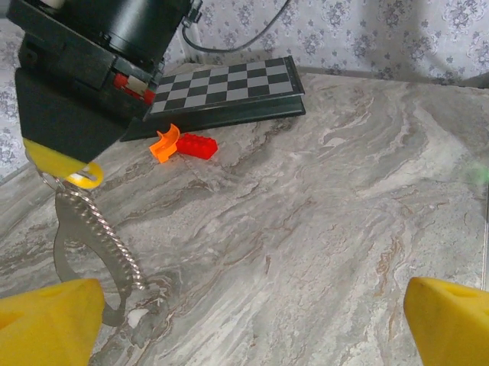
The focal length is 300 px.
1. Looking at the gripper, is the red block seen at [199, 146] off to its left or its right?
Left
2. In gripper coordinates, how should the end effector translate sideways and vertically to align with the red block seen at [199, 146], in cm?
Left 8.4 centimetres / down 8.4 centimetres
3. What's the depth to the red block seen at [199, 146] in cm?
48.6 centimetres
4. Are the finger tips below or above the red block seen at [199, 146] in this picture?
Below
